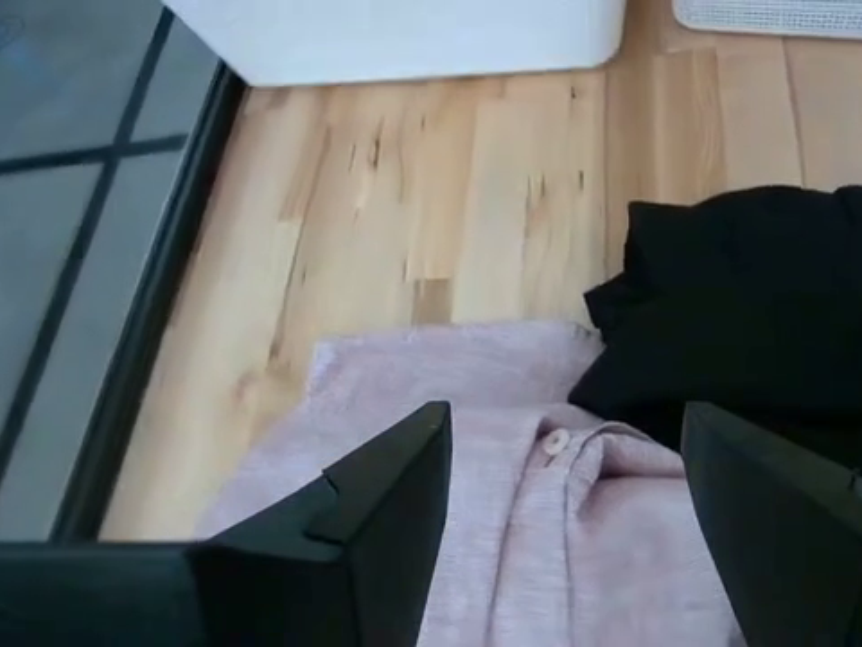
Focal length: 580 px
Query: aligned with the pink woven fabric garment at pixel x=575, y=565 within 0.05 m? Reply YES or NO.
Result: NO
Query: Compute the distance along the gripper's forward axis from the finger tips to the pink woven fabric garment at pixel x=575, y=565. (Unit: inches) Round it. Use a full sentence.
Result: Looking down the gripper's axis, the fingertips are behind the pink woven fabric garment at pixel x=575, y=565 by 3 in.
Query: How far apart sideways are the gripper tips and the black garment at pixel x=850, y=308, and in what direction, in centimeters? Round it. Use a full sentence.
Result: Measured left/right from the fingertips, the black garment at pixel x=850, y=308 sits 13 cm to the right.
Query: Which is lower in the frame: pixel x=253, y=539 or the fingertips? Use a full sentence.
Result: In the frame, pixel x=253, y=539 appears lower than the fingertips.
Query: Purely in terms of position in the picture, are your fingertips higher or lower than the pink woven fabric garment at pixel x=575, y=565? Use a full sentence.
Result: In the picture, the fingertips appear higher than the pink woven fabric garment at pixel x=575, y=565.
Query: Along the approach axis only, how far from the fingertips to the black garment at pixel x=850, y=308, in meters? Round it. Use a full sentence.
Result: The forward offset of the black garment at pixel x=850, y=308 from the gripper's fingertips along the approach axis is 0.14 m.
